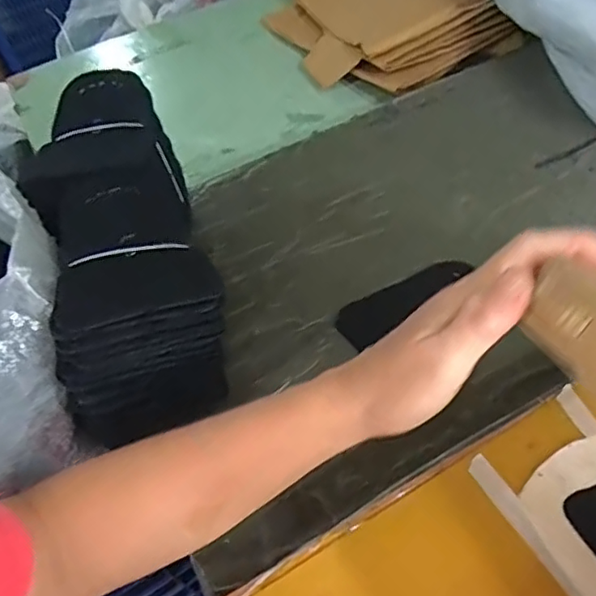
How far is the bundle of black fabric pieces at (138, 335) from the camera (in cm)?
43.0
